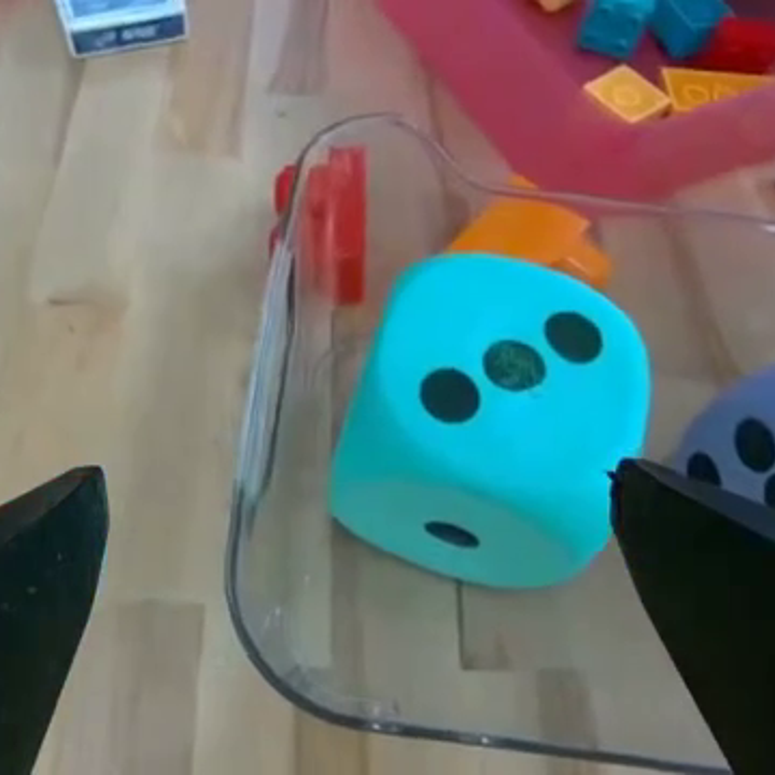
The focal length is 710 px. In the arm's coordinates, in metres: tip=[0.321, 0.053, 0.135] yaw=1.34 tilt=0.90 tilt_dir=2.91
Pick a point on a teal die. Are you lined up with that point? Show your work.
Teal die: at (487, 420)
Going straight down, the gripper lands at: (341, 665)
Gap right in the image ≈ 0.037 m
Gap up in the image ≈ 0.048 m
Image right, in the arm's axes = (cos(yaw), sin(yaw)) = (cos(1.34), sin(1.34)) = (0.229, 0.973)
Image up, in the arm's axes = (-sin(yaw), cos(yaw)) = (-0.973, 0.229)
Move = gap right · image right + gap up · image up = 0.037 · (0.229, 0.973) + 0.048 · (-0.973, 0.229) = (-0.038, 0.047) m
Goal = tip + move = (0.321, 0.053) + (-0.038, 0.047) = (0.283, 0.100) m
Distance to move = √((-0.038)² + 0.047²) = 0.060 m
Lined up (within 0.02 m)? 0.060 ≥ 0.02, so no
